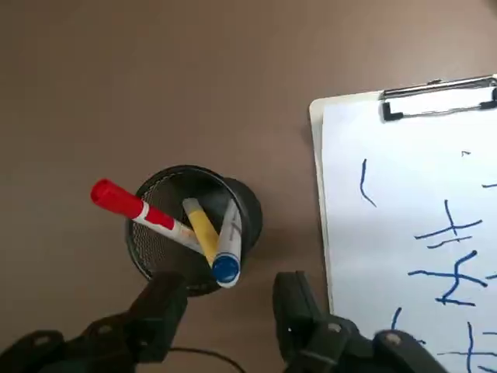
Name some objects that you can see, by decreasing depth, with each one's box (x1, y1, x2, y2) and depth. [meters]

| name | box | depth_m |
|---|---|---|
| white clipboard | [309, 74, 497, 290] | 0.284 |
| white paper sheet | [321, 101, 497, 373] | 0.268 |
| yellow highlighter | [182, 198, 218, 267] | 0.224 |
| red marker | [91, 179, 203, 255] | 0.181 |
| blue marker | [212, 200, 242, 288] | 0.173 |

